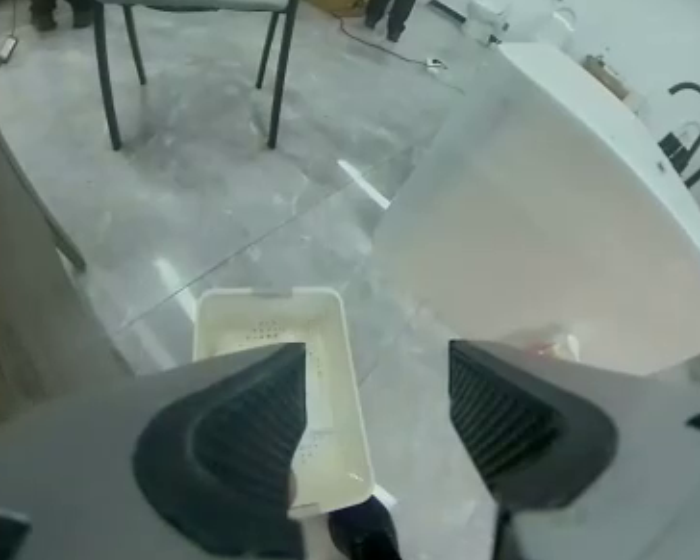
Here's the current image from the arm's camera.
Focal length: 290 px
3D dist the basket near (266,322) to pixel (599,303): 65 centimeters
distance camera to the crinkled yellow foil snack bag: no crinkled yellow foil snack bag visible
front-most of pixel (377,29), pixel (264,183): pixel (264,183)
